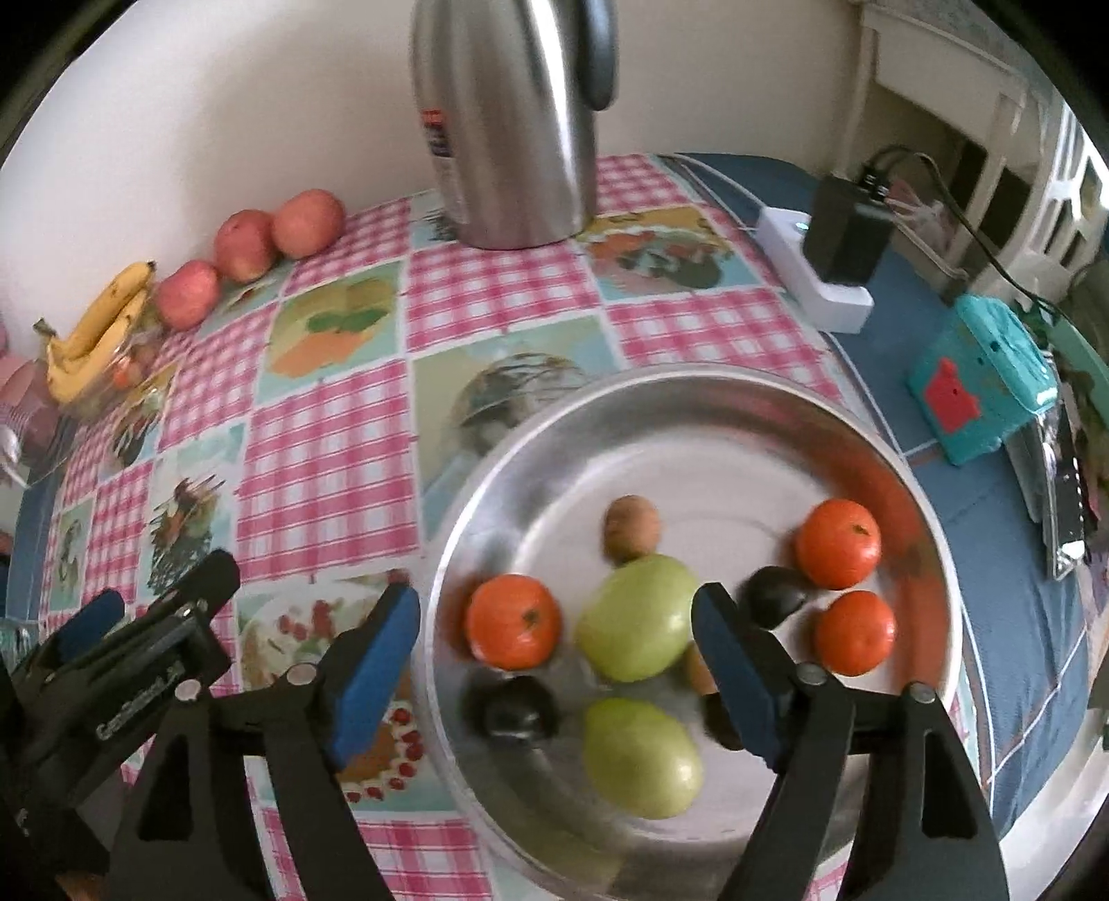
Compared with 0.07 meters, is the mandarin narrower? yep
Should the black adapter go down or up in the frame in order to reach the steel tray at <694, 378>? down
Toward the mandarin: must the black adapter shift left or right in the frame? left
